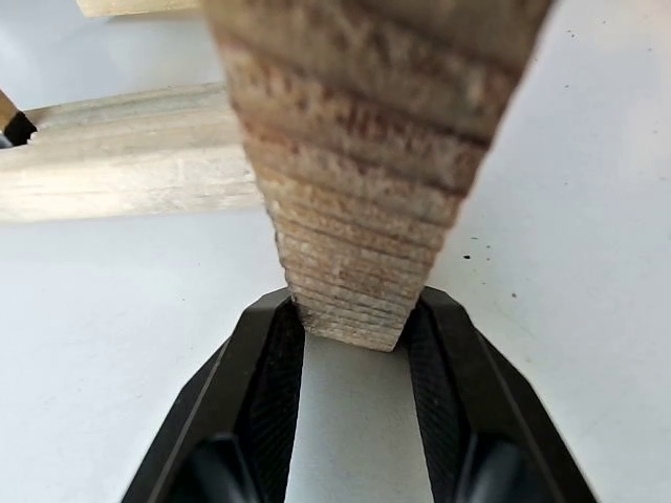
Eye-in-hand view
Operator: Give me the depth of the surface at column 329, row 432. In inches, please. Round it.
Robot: 3 in
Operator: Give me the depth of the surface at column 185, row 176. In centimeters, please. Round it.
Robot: 11 cm
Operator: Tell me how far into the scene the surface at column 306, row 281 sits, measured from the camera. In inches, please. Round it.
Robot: 3 in
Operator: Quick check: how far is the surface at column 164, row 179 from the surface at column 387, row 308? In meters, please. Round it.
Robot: 0.09 m
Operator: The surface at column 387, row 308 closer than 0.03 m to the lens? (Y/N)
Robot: N
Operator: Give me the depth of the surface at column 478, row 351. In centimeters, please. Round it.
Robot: 6 cm
